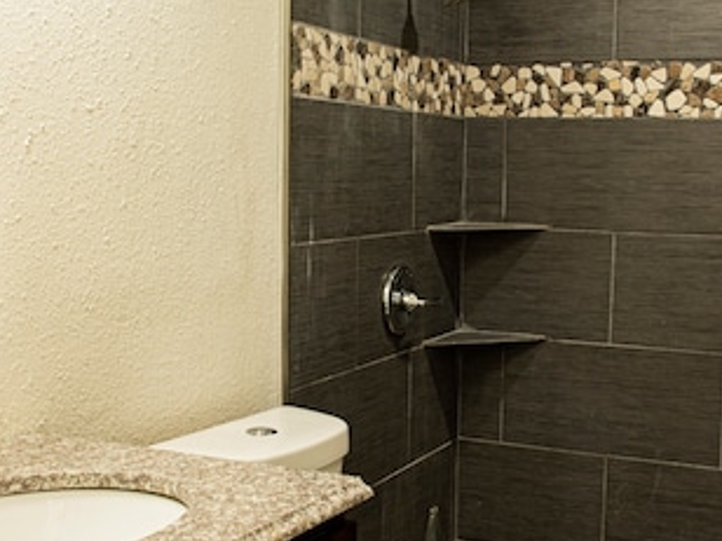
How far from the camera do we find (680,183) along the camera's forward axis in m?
2.69

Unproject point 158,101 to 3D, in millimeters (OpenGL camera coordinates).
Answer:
(-341, 288, -1883)

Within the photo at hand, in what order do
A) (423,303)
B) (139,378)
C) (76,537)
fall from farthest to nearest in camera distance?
(423,303), (139,378), (76,537)

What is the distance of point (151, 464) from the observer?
148cm

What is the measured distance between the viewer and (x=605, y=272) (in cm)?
281

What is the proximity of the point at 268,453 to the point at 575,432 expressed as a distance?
4.21 feet

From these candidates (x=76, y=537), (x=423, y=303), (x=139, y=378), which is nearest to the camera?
(x=76, y=537)

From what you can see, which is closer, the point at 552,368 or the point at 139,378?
the point at 139,378

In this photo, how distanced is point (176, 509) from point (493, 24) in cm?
190

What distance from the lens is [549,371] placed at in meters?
2.90

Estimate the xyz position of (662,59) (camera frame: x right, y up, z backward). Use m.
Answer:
(0.77, 0.54, -2.70)

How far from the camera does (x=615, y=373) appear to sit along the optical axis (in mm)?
2814

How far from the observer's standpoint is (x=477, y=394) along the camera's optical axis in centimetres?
299

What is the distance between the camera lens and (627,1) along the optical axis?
273 centimetres

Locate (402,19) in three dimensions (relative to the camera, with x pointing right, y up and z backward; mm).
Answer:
(101, 607, -2611)

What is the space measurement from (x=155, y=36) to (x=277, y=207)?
0.47 m

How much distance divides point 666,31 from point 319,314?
46.3 inches

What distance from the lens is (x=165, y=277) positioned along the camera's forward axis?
192 centimetres

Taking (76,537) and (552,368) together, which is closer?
(76,537)

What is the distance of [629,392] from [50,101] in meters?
1.73

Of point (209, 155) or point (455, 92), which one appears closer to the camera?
point (209, 155)

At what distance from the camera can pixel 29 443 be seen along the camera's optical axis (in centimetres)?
159

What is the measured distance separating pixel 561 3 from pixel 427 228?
70 centimetres
